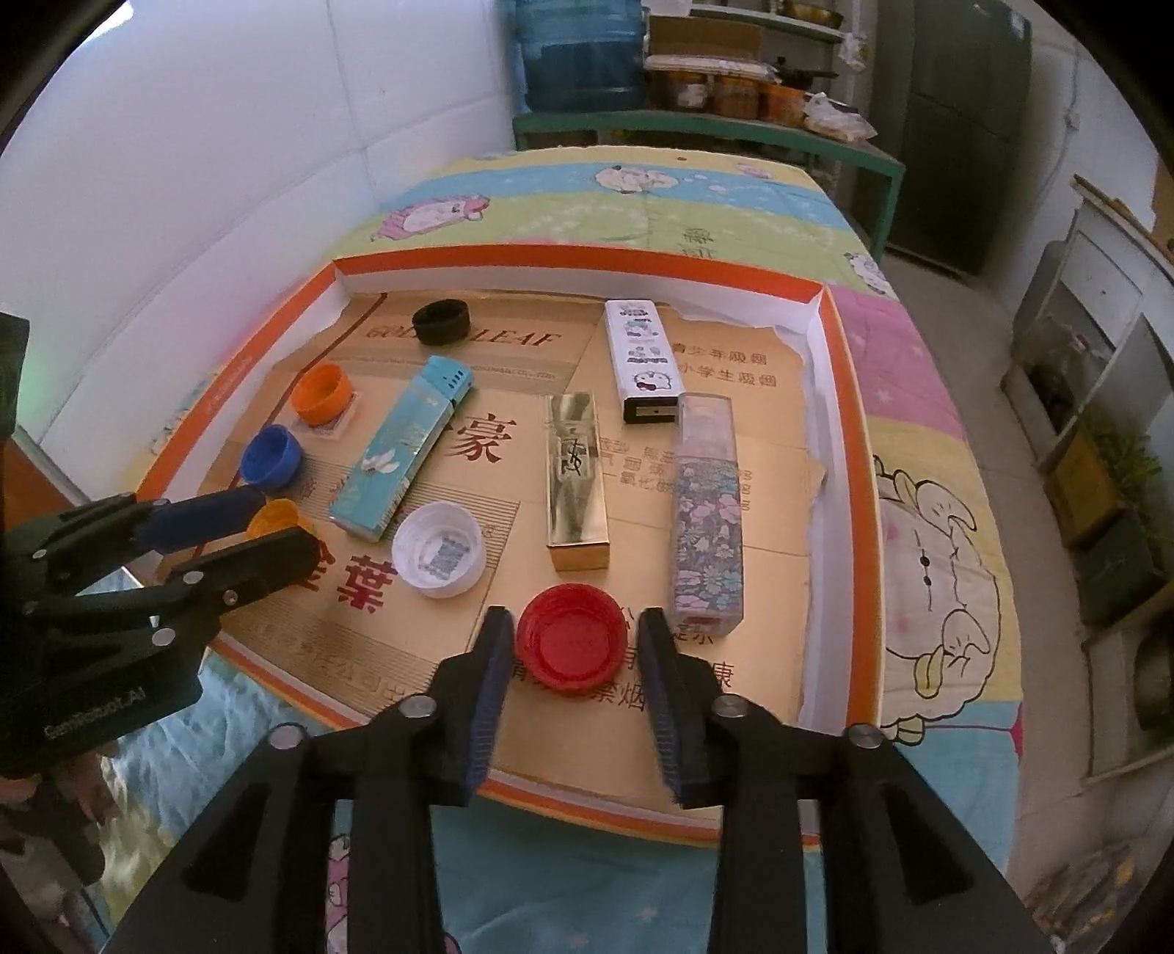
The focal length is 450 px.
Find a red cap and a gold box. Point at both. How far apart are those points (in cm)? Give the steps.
Red cap: pixel (573, 646), depth ≈ 12.3 cm
Gold box: pixel (577, 481), depth ≈ 13.9 cm
Gap in the image plane ≈ 4.7 cm
Depth gap = 13.9 − 12.3 = 1.6 cm
Total distance = √(gap in the image plane² + depth gap²) = √(4.7² + 1.6²) = 5.0 cm
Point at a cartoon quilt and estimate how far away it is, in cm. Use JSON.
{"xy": [940, 514], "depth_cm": 14.5}
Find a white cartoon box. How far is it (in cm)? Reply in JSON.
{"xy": [646, 360], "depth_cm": 17.7}
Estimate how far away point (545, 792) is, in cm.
10.2
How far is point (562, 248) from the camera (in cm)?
21.0
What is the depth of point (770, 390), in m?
0.18
